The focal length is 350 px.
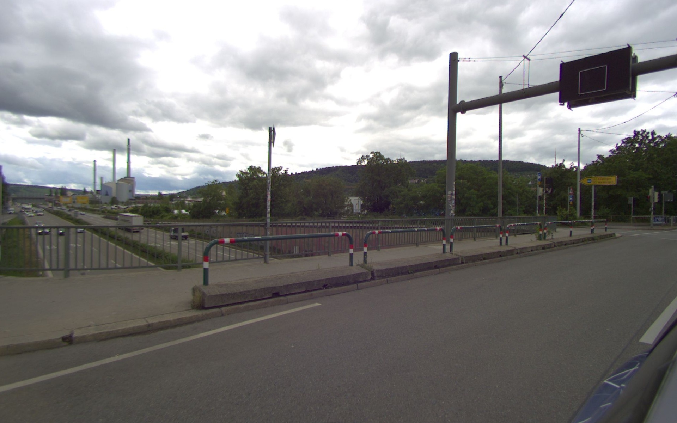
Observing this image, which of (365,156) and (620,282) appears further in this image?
(365,156)

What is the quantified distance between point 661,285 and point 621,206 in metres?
48.6

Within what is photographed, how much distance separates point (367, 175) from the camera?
57.1 m

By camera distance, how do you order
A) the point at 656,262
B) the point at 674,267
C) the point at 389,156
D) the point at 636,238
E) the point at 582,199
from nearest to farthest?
the point at 674,267, the point at 656,262, the point at 636,238, the point at 582,199, the point at 389,156

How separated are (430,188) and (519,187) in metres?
11.2

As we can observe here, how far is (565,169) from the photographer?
45.0 m

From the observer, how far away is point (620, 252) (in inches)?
481

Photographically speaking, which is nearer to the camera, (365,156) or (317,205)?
(365,156)

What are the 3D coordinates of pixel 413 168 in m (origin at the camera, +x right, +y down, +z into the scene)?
(13.78, -6.52, 60.86)

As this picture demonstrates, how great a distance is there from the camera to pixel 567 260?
1034 centimetres

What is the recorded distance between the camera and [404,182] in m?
59.6

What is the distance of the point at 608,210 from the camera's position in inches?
1724

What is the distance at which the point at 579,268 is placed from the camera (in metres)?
8.84

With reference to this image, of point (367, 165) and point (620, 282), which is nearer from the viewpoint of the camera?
point (620, 282)

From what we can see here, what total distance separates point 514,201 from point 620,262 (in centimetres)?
3891

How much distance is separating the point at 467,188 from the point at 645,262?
37824 millimetres

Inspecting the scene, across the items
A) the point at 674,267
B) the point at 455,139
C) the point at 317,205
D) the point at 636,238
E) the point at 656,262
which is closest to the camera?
the point at 674,267

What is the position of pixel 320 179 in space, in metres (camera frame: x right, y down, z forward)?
(-2.65, -5.24, 67.49)

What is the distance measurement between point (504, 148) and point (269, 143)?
2509 cm

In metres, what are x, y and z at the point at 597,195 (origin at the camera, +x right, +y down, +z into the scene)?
(39.66, -1.75, 52.64)

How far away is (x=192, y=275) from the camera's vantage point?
3684 centimetres

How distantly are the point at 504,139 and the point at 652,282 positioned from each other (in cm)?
2338

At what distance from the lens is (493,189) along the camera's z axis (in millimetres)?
44481
